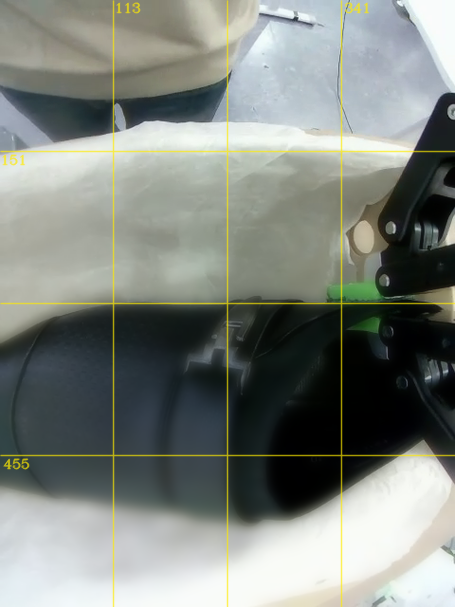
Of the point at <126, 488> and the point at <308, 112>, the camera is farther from the point at <308, 112>.
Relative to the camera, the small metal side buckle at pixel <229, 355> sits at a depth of 10 centimetres.
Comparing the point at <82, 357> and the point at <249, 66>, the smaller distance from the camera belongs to the point at <82, 357>.
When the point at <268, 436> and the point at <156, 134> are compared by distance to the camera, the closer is the point at <268, 436>.
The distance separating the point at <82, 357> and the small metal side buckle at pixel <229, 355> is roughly 5 centimetres.
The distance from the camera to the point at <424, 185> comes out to 8 centimetres.
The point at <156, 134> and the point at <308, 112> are 139 centimetres apart.
